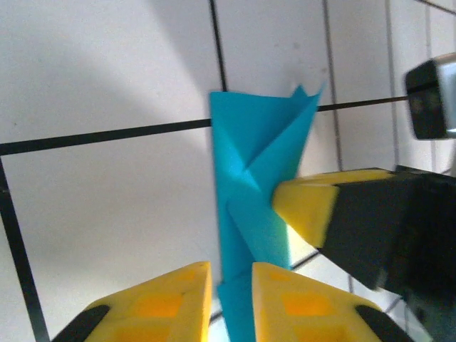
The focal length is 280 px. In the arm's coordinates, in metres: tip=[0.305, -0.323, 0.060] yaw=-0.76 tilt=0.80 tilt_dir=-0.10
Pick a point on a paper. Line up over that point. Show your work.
Paper: pixel (260, 132)
Spot straight below the gripper: (166, 246)
Offset right in the picture ~ 0.057 m
Offset up in the picture ~ 0.057 m
Picture right, in the arm's axes = (cos(yaw), sin(yaw)) = (cos(-0.76), sin(-0.76)) = (0.725, -0.689)
Picture up, in the arm's axes = (-sin(yaw), cos(yaw)) = (0.689, 0.725)
Move = offset right * picture right + offset up * picture up = 0.057 * (0.725, -0.689) + 0.057 * (0.689, 0.725) = (0.081, 0.002) m
New position = tip + move = (0.305, -0.323) + (0.081, 0.002) = (0.386, -0.321) m
Distance to move = sqrt(0.081**2 + 0.002**2) = 0.081 m
Lined up before the move (within 0.02 m)? 0.081 >= 0.02, so no
